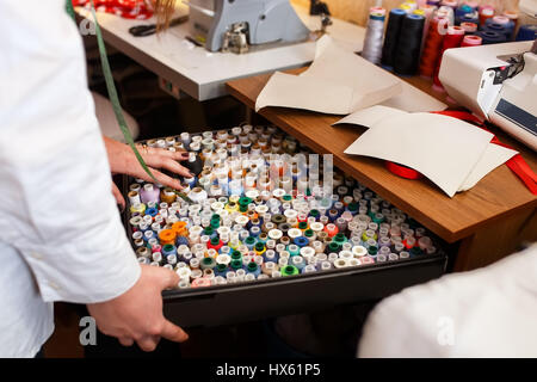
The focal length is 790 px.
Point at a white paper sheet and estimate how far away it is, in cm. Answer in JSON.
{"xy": [427, 146], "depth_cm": 141.4}
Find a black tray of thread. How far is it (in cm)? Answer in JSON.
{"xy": [295, 289], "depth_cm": 132.7}
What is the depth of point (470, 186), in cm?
137.8
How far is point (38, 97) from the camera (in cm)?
98.8
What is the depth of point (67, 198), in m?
1.028
